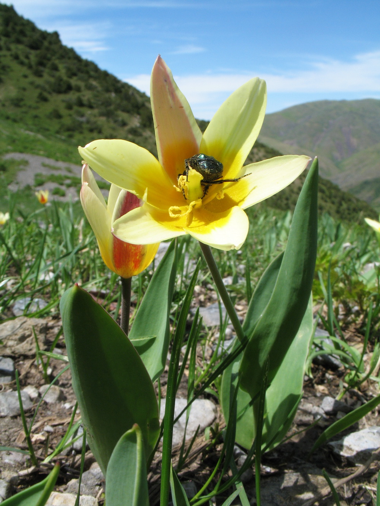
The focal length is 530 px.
Question: Give the depth of the tulip petal at (171, 122) relative to the camera. Report lengths in centimetres.
Answer: The distance between the lens and the tulip petal at (171, 122) is 19.5 cm.

Question: Does the green leaf at (286, 293) fall at a range of less than 29 cm from the camera? True or false?
Answer: True

Question: How far is the rock at (194, 419) from me, looking through this camera (centimetres)?
Answer: From the viewpoint of this photo, the rock at (194, 419) is 23.8 cm away.

Question: depth check: the flower stem at (223, 292) vs the surface at (80, 312), which is farther
Answer: From the camera's viewpoint, the farther of the flower stem at (223, 292) and the surface at (80, 312) is the flower stem at (223, 292).

Question: More than 40 cm between the camera and the surface at (247, 103)? True or false?
Answer: False

Question: Distance from the rock at (194, 419) to the flower stem at (223, 292) (centimetres)?
Answer: The direct distance between the flower stem at (223, 292) and the rock at (194, 419) works out to 8.5 cm.

Question: what depth is the surface at (133, 198) at
Report lengths in centimetres.
Answer: The depth of the surface at (133, 198) is 18.7 cm.

